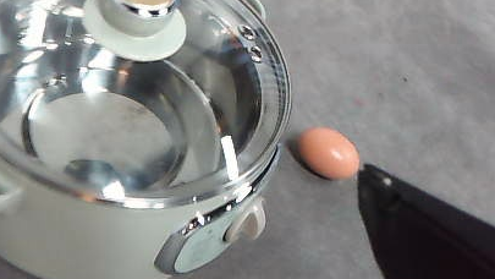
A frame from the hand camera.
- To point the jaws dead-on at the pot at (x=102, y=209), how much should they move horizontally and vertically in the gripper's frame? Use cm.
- In the gripper frame, pointing the fingers straight at the pot at (x=102, y=209) calls for a shift of 4.0 centimeters left and 10.8 centimeters down.
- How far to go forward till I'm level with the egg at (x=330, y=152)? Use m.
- 0.342 meters forward.
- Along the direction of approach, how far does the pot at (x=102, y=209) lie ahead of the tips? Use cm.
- Estimated 15.0 centimeters.
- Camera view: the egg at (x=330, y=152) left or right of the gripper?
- I'd say right.
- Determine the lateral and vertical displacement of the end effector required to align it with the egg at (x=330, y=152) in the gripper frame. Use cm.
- It's 14.6 centimeters right and 17.6 centimeters down in the gripper's frame.
